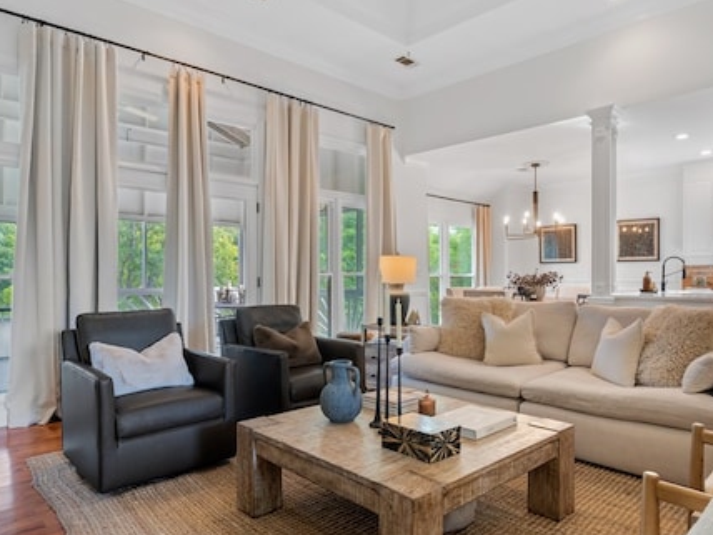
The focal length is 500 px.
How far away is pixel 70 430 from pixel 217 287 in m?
2.22

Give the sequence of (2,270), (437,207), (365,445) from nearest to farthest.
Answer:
1. (365,445)
2. (2,270)
3. (437,207)

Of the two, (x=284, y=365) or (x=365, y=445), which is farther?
(x=284, y=365)

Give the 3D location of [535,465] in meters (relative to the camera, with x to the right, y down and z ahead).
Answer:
(0.78, 0.86, 2.12)

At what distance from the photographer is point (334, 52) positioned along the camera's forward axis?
5417 mm

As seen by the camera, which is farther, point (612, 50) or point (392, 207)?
point (392, 207)

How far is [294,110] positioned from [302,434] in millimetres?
3911

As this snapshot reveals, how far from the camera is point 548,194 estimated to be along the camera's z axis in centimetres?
891

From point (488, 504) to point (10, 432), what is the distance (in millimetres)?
3302

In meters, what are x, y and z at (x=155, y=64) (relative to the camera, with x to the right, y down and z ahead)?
(-1.74, -1.77, 4.44)

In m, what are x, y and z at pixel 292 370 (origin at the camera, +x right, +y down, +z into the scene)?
(-0.46, 0.75, 3.65)

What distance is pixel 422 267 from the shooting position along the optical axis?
271 inches

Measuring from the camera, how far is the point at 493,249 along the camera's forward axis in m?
9.33

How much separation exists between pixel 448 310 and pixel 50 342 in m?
3.11

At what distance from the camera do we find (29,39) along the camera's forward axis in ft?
12.3

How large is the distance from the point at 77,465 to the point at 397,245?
4466 mm

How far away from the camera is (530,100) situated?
5.14 m

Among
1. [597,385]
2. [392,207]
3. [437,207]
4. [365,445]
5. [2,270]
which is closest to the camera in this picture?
[365,445]

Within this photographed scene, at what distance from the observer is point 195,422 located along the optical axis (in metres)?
2.89

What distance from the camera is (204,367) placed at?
319cm

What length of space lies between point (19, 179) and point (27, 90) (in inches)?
25.2

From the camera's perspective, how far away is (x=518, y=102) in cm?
525

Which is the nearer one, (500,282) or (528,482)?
(528,482)
